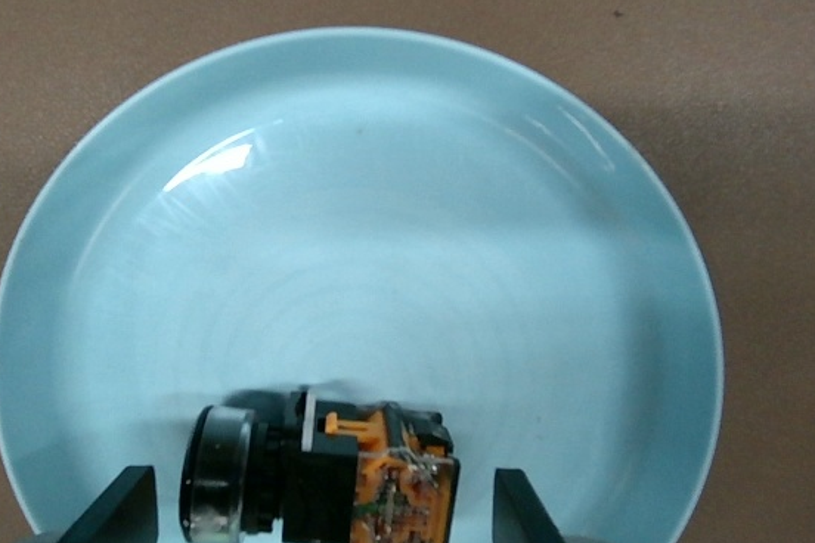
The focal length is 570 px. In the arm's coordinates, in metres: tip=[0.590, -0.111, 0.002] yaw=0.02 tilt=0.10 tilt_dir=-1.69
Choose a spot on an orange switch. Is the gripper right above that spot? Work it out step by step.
Orange switch: pixel (327, 492)
Spot straight below the gripper: (324, 499)
Offset right in the picture ≈ 0.002 m
Offset up in the picture ≈ 0.016 m
Picture right, in the arm's axes = (cos(yaw), sin(yaw)) = (cos(0.02), sin(0.02)) = (1.000, 0.020)
Picture up, in the arm's axes = (-sin(yaw), cos(yaw)) = (-0.020, 1.000)
Move = offset right * picture right + offset up * picture up = 0.002 * (1.000, 0.020) + 0.016 * (-0.020, 1.000) = (0.002, 0.016) m
Goal = tip + move = (0.590, -0.111) + (0.002, 0.016) = (0.592, -0.095) m
Distance to move = sqrt(0.002^2 + 0.016^2) = 0.016 m
Lined up (within 0.02 m)? 0.016 < 0.02, so yes
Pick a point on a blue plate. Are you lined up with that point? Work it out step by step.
Blue plate: pixel (371, 189)
Spot straight below the gripper: (324, 499)
Offset right in the picture ≈ 0.014 m
Offset up in the picture ≈ 0.088 m
Picture right, in the arm's axes = (cos(yaw), sin(yaw)) = (cos(0.02), sin(0.02)) = (1.000, 0.020)
Picture up, in the arm's axes = (-sin(yaw), cos(yaw)) = (-0.020, 1.000)
Move = offset right * picture right + offset up * picture up = 0.014 * (1.000, 0.020) + 0.088 * (-0.020, 1.000) = (0.012, 0.088) m
Goal = tip + move = (0.590, -0.111) + (0.012, 0.088) = (0.602, -0.023) m
Distance to move = sqrt(0.012^2 + 0.088^2) = 0.089 m
Lined up (within 0.02 m)? 0.089 >= 0.02, so no
